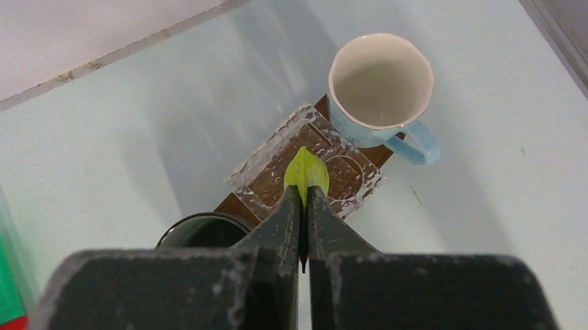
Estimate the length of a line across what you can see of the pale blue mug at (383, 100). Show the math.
Actual size ≈ 7.9 cm
Edge pixels: (329, 106), (430, 96)
Size in the image = sqrt((430 - 329)^2 + (106 - 96)^2) = 101 px
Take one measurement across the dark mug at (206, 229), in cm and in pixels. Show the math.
Actual size ≈ 6.4 cm
Edge pixels: (168, 230), (248, 229)
Size in the image = sqrt((248 - 168)^2 + (230 - 229)^2) = 80 px
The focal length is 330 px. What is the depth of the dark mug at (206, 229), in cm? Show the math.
Depth = focal length * actual size / size in the image = 330 * 6.4 / 80 = 26.4 cm
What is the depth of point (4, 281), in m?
0.34
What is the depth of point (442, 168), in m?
0.38
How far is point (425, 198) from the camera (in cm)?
37.7
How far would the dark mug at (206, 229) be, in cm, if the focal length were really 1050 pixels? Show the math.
Depth = focal length * actual size / size in the image = 1050 * 6.4 / 80 = 84.0 cm
